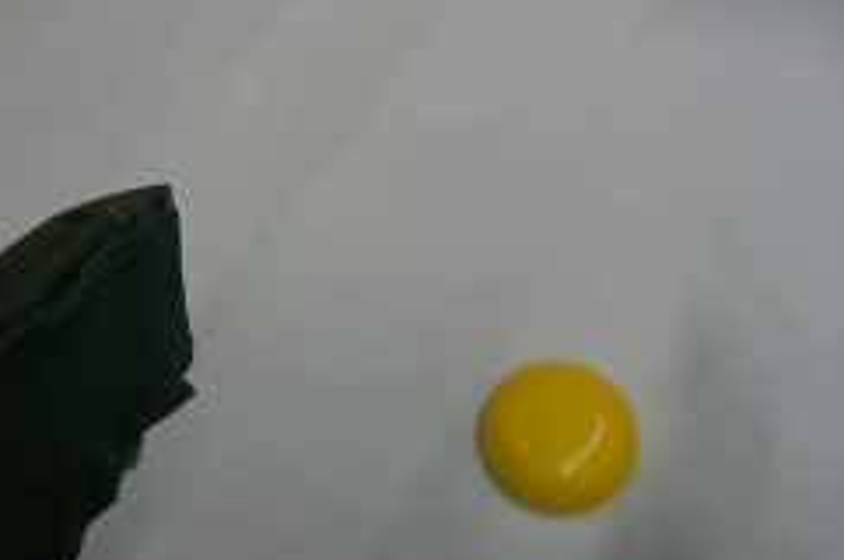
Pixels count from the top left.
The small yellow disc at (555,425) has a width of 28mm.
